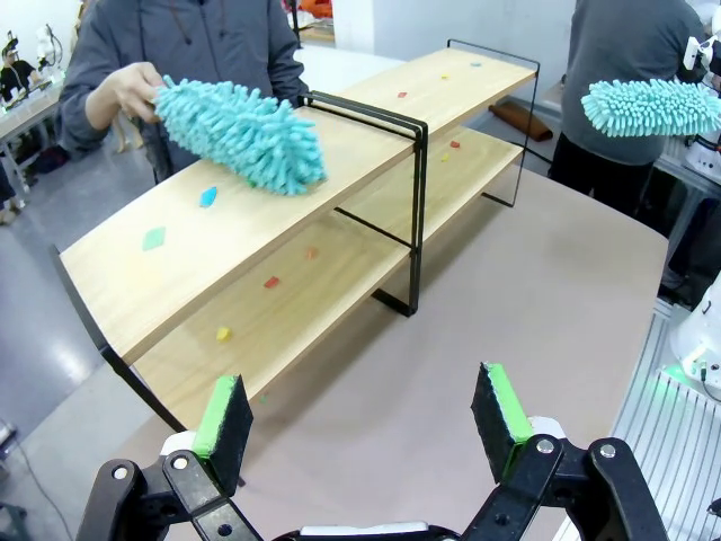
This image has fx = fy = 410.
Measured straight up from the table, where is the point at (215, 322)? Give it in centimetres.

~15.7 cm

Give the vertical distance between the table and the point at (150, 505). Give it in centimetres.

~47.3 cm

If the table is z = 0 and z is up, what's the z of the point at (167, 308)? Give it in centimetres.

~33.4 cm

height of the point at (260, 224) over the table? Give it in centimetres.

~33.8 cm

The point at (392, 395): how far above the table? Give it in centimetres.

~0.0 cm

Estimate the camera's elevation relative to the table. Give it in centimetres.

~57.6 cm

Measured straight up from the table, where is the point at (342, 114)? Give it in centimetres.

~34.0 cm

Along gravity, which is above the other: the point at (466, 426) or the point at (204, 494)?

the point at (204, 494)

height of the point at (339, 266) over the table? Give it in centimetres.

~15.9 cm

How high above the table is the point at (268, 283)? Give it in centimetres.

~15.8 cm

